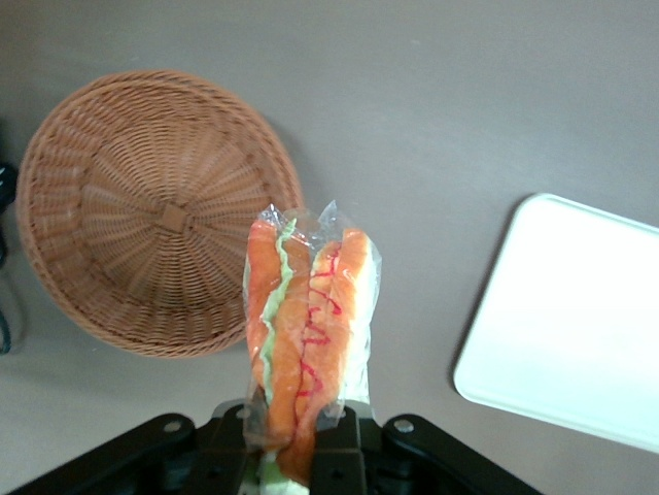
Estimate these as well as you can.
Operator: How far into the scene is the basket located at (144, 205), counting from the camera? A rough figure will do. Say it as you would aloud.
Robot: forty-four centimetres
Operator: i need the depth for the point at (88, 62)
A rough figure will do. Say it as you would aloud.
Robot: forty-two centimetres
Operator: Would the point at (501, 269) be more than 23 centimetres from the camera in this shot? Yes or no?
Robot: yes
Operator: depth check: the point at (441, 444) beyond the tray located at (578, 320)? Yes or no?
Robot: no
Operator: Estimate depth: the point at (250, 238). A rough figure will do. Say it as you would aloud.
Robot: fifteen centimetres
Operator: Relative to the camera, is the point at (281, 245) nearer than the point at (642, 149)? Yes or no?
Robot: yes
